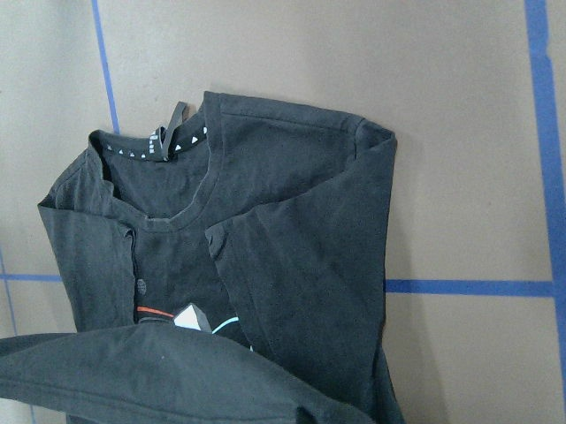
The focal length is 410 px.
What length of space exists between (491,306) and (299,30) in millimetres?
234

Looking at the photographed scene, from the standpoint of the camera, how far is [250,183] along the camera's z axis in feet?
1.13

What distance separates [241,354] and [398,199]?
6.02 inches

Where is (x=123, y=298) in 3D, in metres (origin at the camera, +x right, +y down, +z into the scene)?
(-0.191, 0.104, 0.486)

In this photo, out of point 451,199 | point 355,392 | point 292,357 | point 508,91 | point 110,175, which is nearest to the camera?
point 508,91

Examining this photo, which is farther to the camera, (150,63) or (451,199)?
(150,63)

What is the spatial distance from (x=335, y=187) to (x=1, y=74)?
0.57 meters

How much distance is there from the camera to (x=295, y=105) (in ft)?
1.02

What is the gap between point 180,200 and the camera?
0.41 m

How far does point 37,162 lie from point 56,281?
0.563ft

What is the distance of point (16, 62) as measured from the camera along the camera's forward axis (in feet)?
1.85

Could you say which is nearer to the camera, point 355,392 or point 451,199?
point 451,199

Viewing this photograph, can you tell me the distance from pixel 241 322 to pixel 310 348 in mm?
76

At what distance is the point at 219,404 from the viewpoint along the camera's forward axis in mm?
279

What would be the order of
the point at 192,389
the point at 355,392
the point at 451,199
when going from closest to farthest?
the point at 451,199 < the point at 192,389 < the point at 355,392

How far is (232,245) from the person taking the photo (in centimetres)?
36.9

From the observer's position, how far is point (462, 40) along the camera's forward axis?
244 mm

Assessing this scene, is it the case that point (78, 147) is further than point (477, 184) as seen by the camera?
Yes

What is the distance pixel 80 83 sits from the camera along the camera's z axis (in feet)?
1.58

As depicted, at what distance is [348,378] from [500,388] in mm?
106

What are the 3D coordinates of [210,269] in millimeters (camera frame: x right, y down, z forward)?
(-72, 57, 396)

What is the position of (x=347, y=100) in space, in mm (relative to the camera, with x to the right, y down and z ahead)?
(45, -79, 292)

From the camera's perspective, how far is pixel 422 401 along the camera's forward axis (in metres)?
0.29
